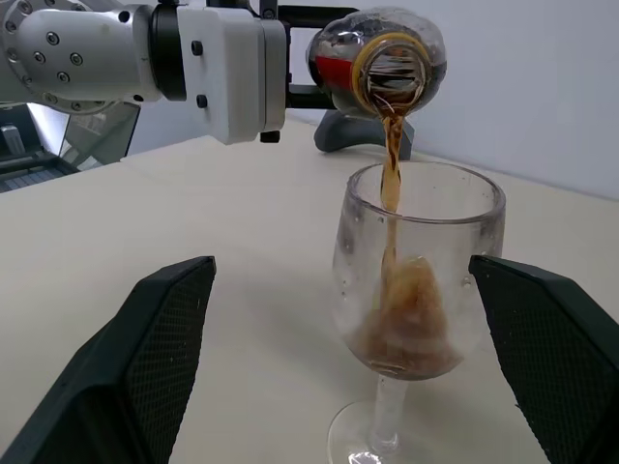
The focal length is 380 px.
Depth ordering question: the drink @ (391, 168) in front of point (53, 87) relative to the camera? Yes.
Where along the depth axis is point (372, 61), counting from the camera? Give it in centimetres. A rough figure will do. 14 cm or so.
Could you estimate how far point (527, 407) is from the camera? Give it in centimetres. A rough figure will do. The depth is 8 cm.
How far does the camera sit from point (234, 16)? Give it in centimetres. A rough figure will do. That's 13 cm.
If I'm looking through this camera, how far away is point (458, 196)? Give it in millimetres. Its depth is about 180 mm.
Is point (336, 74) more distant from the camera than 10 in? No.
